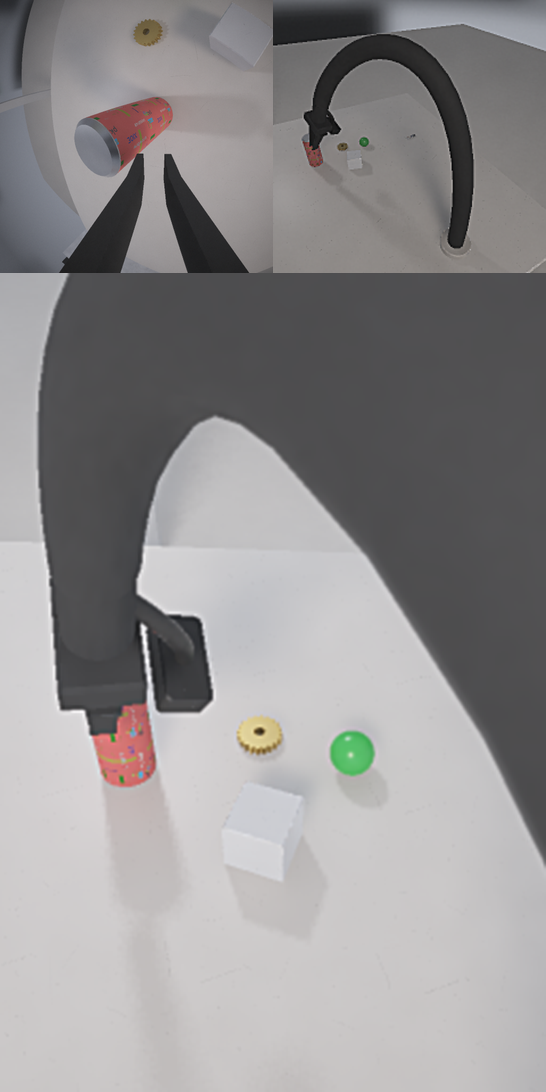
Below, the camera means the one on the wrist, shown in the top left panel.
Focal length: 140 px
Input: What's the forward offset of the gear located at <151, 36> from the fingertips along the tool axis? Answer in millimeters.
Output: Only counting the approach direction, the gear located at <151, 36> is forward of the fingertip plane by 105 millimeters.
